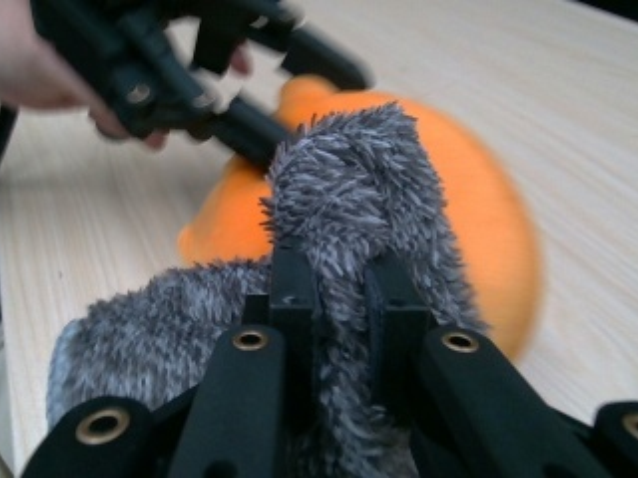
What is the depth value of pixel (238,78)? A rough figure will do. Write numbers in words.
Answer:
Fifteen inches.
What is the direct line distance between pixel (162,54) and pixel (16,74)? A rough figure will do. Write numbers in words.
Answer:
Four inches.
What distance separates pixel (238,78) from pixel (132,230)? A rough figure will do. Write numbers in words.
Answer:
Eight inches.
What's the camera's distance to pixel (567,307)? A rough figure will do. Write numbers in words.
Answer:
Nine inches.
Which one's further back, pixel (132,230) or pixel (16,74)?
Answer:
Pixel (132,230).
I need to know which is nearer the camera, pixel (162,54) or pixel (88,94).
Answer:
Pixel (162,54).
